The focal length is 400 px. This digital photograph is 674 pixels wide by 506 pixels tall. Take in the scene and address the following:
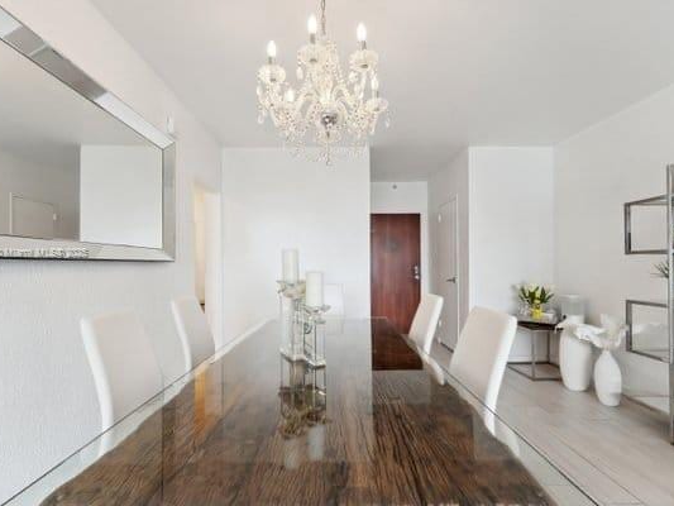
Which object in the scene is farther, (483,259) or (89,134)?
(483,259)

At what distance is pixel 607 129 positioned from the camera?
3.62 m

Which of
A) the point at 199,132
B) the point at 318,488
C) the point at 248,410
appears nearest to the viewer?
the point at 318,488

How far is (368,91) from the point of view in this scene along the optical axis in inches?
117

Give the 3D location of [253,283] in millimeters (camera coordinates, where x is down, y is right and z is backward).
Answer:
(338, -916, -4341)

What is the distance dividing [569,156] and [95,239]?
4335mm

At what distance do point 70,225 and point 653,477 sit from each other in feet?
10.3

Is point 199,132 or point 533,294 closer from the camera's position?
point 199,132

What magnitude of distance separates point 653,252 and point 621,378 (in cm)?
124

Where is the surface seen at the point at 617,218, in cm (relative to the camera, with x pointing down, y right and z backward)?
(-29, 237, -349)

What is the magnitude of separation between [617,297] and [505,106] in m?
1.88

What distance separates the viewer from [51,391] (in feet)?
5.23

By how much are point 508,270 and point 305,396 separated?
3866mm

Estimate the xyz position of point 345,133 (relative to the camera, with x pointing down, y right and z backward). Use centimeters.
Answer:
(-116, 8, -388)

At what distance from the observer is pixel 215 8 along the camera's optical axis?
6.23 feet

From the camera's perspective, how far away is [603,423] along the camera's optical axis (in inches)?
114

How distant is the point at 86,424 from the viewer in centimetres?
184

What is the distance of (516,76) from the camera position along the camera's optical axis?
273cm

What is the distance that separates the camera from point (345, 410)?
1061 millimetres

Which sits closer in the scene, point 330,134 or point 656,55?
point 330,134

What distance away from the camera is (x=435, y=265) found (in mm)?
6013

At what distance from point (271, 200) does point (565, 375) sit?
130 inches

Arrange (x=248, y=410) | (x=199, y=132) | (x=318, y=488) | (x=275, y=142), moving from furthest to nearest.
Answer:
(x=275, y=142), (x=199, y=132), (x=248, y=410), (x=318, y=488)
